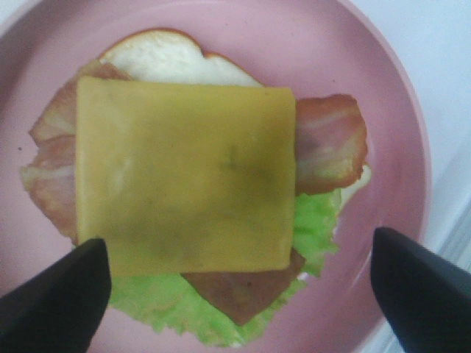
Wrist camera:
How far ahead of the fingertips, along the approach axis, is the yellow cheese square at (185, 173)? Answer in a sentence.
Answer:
The forward distance from the fingertips along the tool axis to the yellow cheese square at (185, 173) is 3.1cm.
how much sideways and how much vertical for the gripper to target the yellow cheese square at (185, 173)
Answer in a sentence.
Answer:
Pointing the fingers straight at the yellow cheese square at (185, 173) calls for a shift of 1.9cm left and 1.7cm up.
